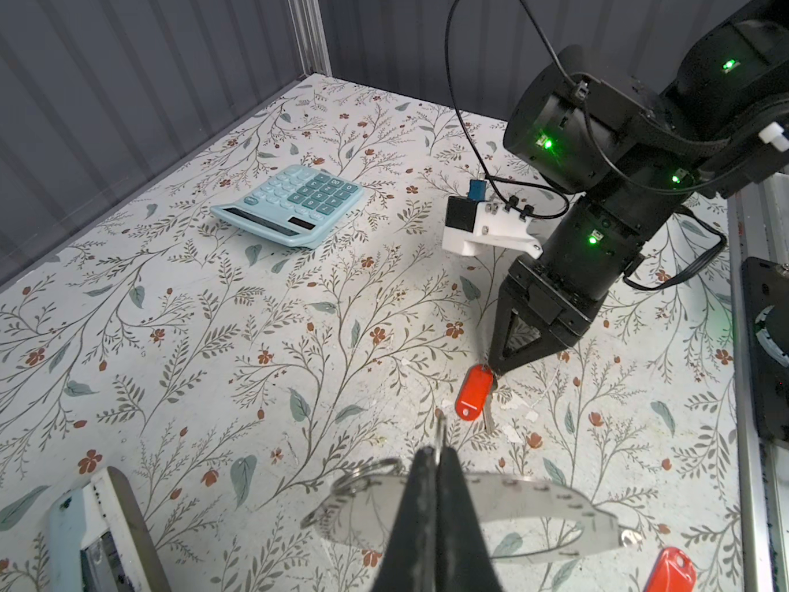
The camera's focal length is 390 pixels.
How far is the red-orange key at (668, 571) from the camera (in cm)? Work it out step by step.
Physical size ≈ 2.9 cm
Edge pixels: (652, 571), (695, 571)
Apparent size = 695 - 652 = 43 px
Depth = focal length * physical size / apparent size = 390 * 2.9 / 43 = 26.3 cm
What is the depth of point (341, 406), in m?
0.338
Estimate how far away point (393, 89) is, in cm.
75.7
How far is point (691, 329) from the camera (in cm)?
38.6
